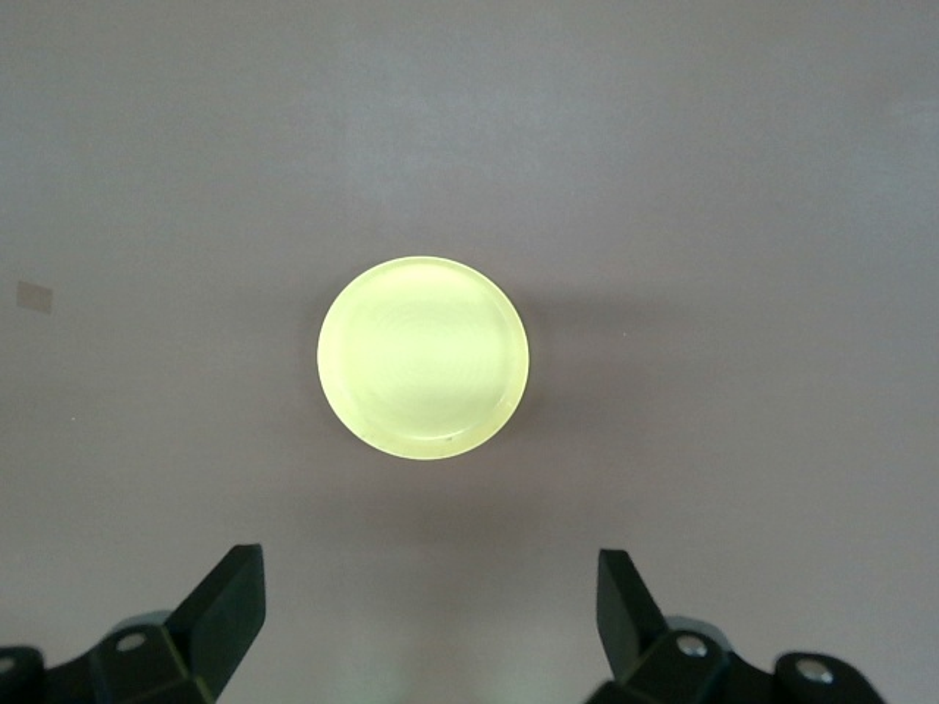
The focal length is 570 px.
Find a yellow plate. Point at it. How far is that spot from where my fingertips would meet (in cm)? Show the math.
Where the fingertips would meet: pixel (435, 560), depth: about 16.4 cm
Yellow plate: pixel (421, 352), depth: about 51.4 cm
Ahead = object depth - fingertip depth = 51.4 - 16.4 = 35.0 cm
Right of the fingertips: about -3.6 cm
Down from the fingertips: about -6.1 cm
Distance = sqrt(ahead^2 + right^2 + down^2) = sqrt(35.0^2 + (-3.6)^2 + (-6.1)^2) = 35.7 cm
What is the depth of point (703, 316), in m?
0.51
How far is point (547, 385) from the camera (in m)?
0.52
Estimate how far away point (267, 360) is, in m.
0.52
